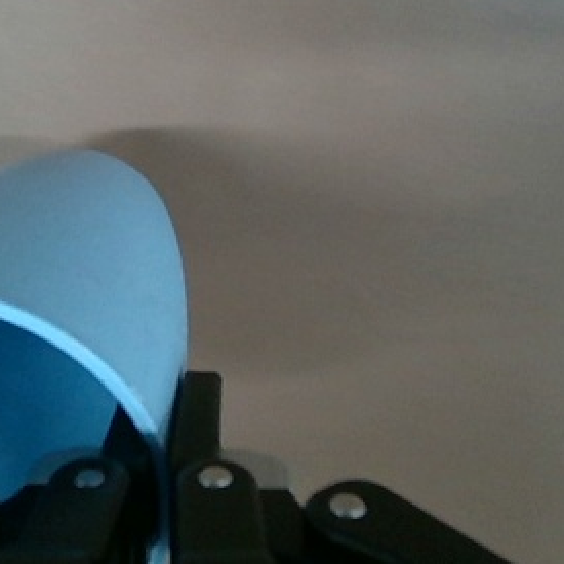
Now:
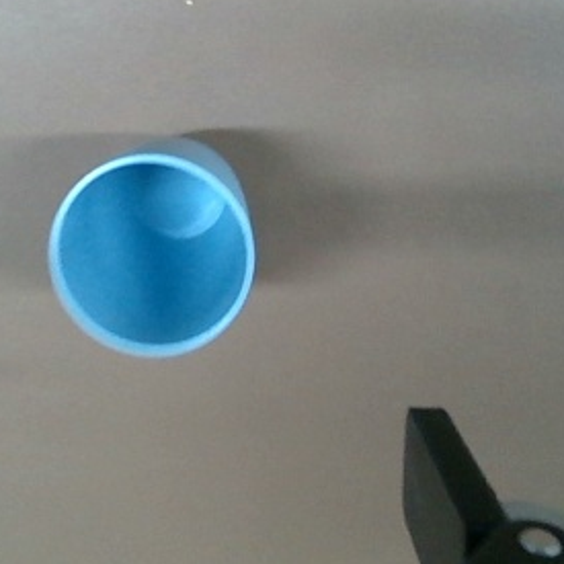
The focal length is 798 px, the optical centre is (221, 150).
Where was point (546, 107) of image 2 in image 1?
[516, 71]
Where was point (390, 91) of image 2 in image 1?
[278, 48]
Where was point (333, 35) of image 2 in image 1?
out of view
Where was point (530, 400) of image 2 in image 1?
[487, 496]
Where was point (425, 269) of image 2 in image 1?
[335, 319]
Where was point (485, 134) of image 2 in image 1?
[424, 114]
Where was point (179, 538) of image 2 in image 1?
out of view
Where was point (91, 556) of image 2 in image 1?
out of view
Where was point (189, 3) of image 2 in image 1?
out of view
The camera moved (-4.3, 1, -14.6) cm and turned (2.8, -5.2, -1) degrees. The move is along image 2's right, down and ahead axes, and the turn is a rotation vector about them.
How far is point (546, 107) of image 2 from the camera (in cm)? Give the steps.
In image 1: (516, 71)
Lens distortion: small
With the camera's turn undone = (516, 71) rotated by (-2.8, 5.2, 1) degrees = (601, 114)
Parallax in x = 601 - 546 = 55 px
Pixels from centre = 601 - 221 = 380 px
Depth = (focal length · move right - pixels from centre · move ahead) / parallax = (798 · (-4.3) - 380 · (-14.6)) / 55 = (-3431.4 - (-5548)) / 55 = 2116.6 / 55 = 38.5 cm
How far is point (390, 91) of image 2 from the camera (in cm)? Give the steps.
In image 1: (278, 48)
Lens distortion: small
With the camera's turn undone = (278, 48) rotated by (-2.8, 5.2, 1) degrees = (352, 88)
Parallax in x = 352 - 390 = -38 px
Pixels from centre = 352 - 221 = 131 px
Depth = (focal length · move right - pixels from centre · move ahead) / parallax = (798 · (-4.3) - 131 · (-14.6)) / (-38) = (-3431.4 - (-1912.6)) / (-38) = -1518.8 / (-38) = 40.0 cm
